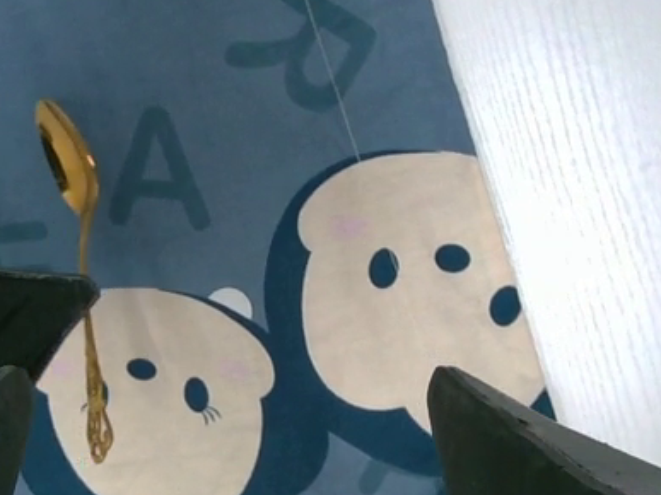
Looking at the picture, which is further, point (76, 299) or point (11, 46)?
point (11, 46)

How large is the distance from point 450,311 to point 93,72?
0.664 feet

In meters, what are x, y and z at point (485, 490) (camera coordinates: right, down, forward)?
(0.027, 0.042, 0.118)

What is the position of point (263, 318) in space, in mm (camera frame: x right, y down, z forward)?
(-33, 35, 327)

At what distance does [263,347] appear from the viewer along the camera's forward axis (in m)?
0.330

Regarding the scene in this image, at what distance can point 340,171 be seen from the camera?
12.20 inches

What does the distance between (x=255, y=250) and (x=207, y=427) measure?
100 mm

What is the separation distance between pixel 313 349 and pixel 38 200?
0.158m

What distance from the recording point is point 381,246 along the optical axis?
0.314 m

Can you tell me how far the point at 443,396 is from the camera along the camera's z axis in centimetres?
14.3

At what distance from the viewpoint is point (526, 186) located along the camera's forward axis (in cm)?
30.6

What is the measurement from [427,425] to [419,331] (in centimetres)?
4.8

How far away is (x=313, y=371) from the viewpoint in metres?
0.330

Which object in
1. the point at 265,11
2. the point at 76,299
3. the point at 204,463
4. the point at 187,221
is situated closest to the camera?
the point at 76,299

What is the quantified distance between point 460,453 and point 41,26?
28.3cm

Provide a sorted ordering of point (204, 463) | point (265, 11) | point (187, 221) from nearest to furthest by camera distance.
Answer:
point (265, 11), point (187, 221), point (204, 463)

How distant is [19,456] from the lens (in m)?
0.132

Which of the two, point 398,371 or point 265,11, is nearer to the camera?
point 265,11

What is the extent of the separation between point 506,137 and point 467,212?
0.036 meters

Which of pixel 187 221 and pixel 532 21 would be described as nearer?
pixel 532 21

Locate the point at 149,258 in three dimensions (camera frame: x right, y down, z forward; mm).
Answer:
(-90, 6, 327)

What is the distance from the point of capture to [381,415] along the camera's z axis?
0.330m

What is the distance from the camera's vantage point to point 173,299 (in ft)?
1.081
